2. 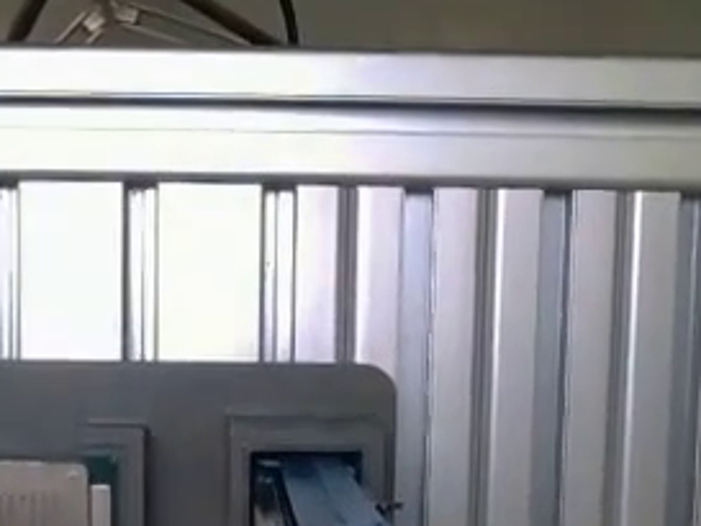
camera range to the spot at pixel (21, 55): 28 centimetres
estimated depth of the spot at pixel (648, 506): 30 centimetres
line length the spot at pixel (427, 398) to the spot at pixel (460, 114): 8 centimetres
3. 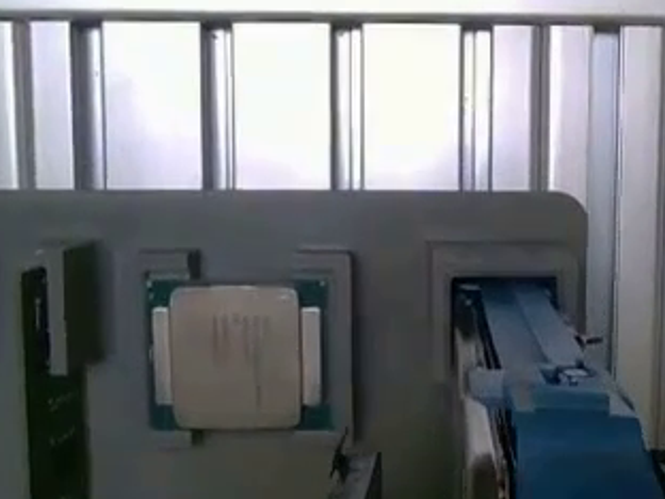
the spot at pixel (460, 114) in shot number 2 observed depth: 30 centimetres
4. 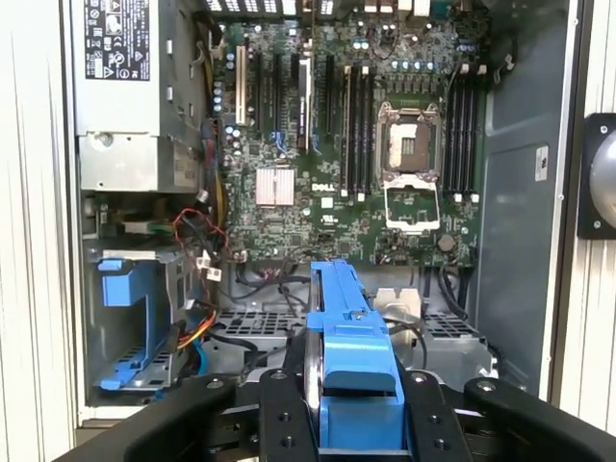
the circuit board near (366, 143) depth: 45 centimetres
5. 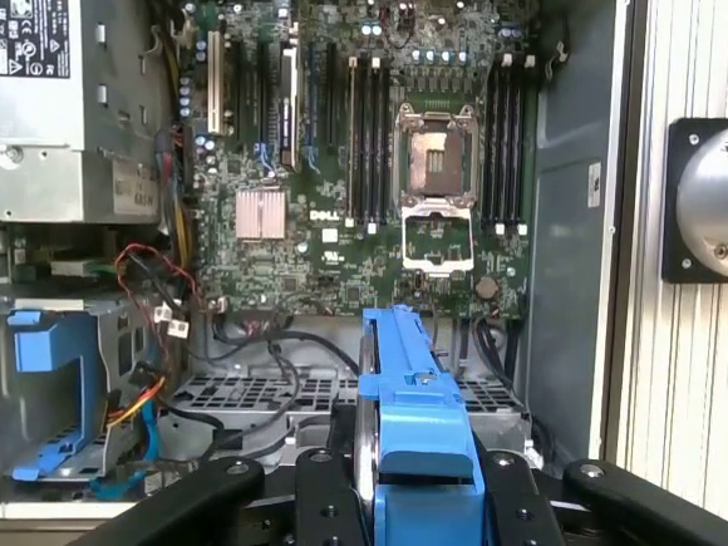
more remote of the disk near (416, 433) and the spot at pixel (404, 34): the spot at pixel (404, 34)
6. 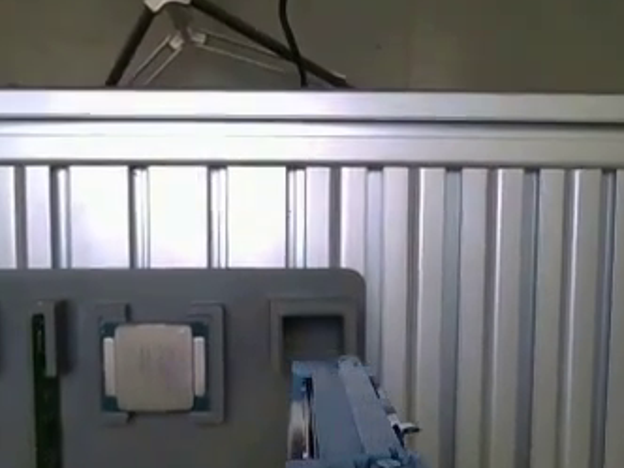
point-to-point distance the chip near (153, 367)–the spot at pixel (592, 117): 25 centimetres
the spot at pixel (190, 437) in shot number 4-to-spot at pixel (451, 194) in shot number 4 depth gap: 37 centimetres
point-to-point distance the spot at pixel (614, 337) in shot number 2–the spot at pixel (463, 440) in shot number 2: 5 centimetres
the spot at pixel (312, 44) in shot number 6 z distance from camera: 117 centimetres
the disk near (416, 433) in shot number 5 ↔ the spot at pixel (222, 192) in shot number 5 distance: 39 centimetres
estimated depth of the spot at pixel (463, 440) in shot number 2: 29 centimetres
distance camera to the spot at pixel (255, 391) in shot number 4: 10 centimetres
